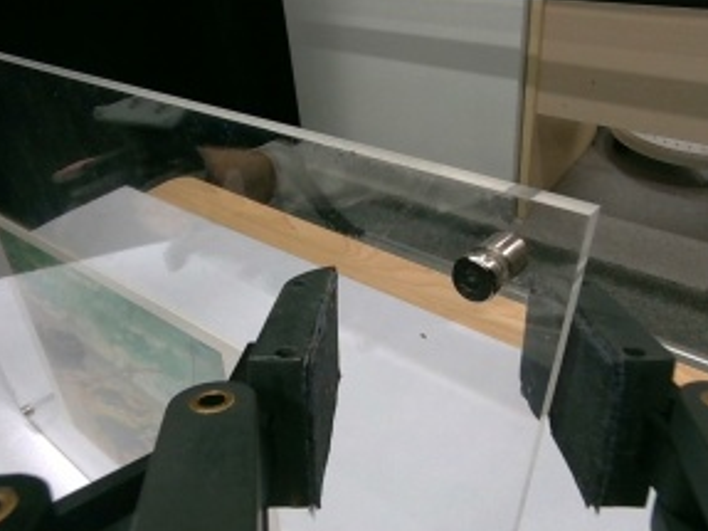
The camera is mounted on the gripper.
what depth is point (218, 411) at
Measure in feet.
~0.2 ft

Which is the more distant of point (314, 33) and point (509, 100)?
Point (314, 33)

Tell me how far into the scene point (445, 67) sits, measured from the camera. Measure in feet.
~4.6 ft

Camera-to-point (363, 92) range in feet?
~5.2 ft

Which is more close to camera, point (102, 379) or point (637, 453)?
Point (637, 453)

